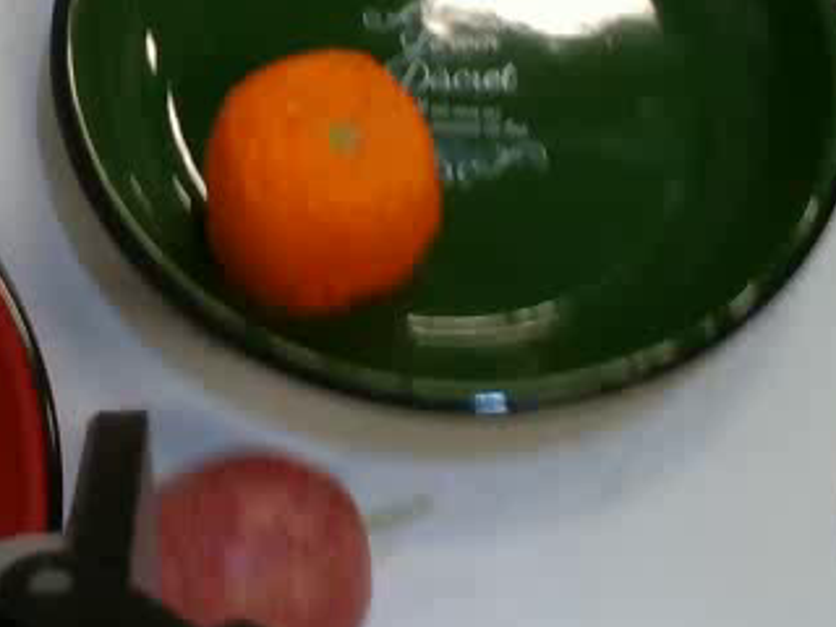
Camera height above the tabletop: 0.402m
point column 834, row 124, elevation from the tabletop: 0.025m
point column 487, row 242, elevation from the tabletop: 0.000m
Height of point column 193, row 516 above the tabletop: 0.055m
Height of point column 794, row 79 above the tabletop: 0.016m
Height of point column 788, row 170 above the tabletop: 0.017m
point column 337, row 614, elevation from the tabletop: 0.044m
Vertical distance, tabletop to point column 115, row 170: 0.024m
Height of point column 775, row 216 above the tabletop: 0.019m
